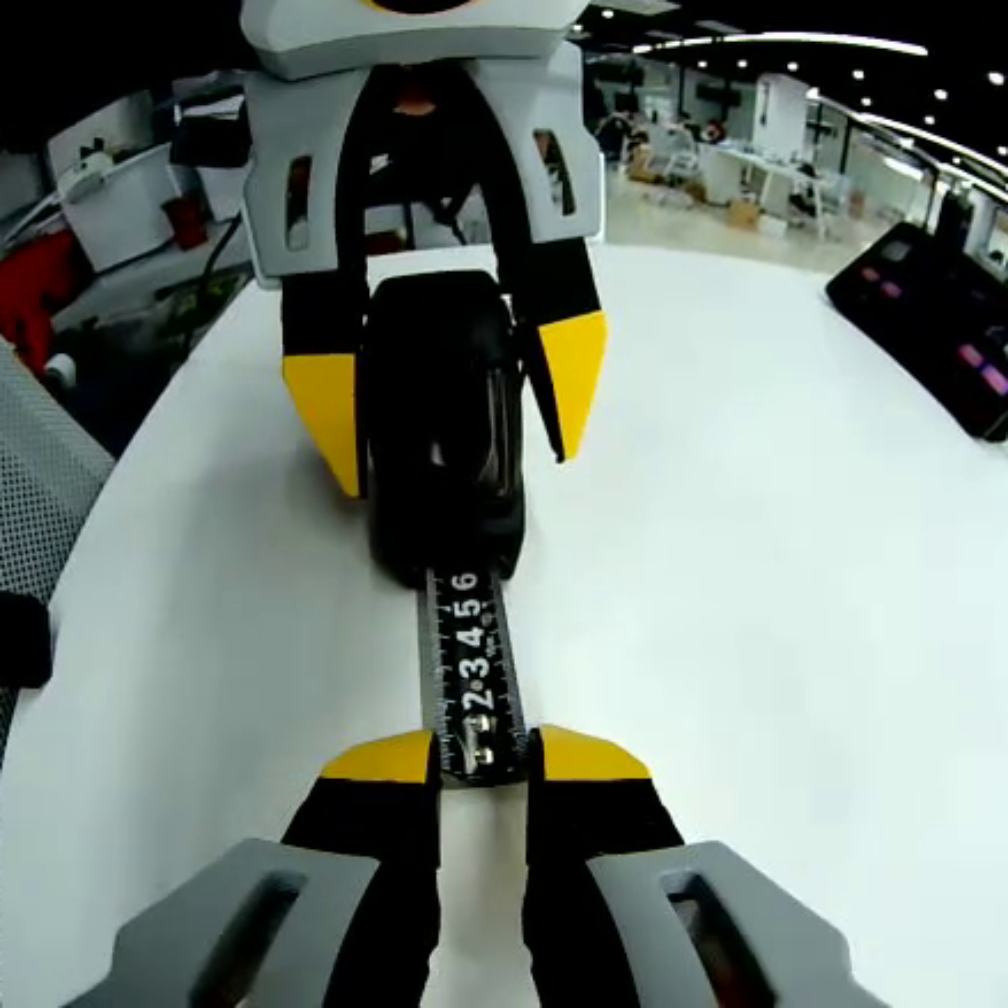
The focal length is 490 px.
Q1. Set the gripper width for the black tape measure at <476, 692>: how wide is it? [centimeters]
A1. Around 2.2 cm, I'd say.

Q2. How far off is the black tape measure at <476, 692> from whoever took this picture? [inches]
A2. Looks like 4.9 in.

